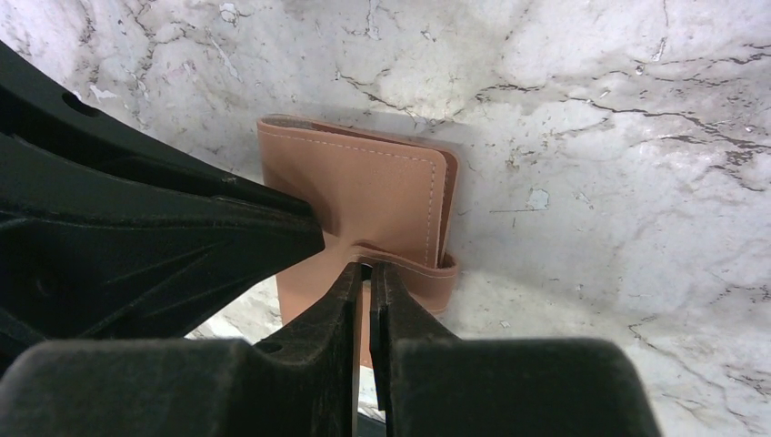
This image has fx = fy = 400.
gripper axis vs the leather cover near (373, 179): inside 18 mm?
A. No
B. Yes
A
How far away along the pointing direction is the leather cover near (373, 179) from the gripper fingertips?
1.6 cm.
